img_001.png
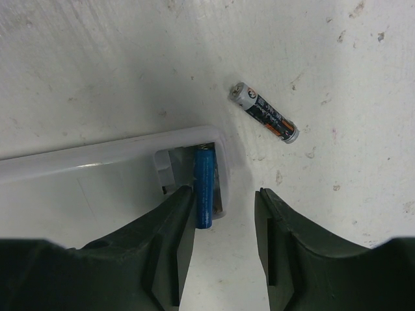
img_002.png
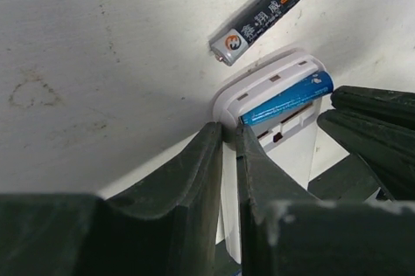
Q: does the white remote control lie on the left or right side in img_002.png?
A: right
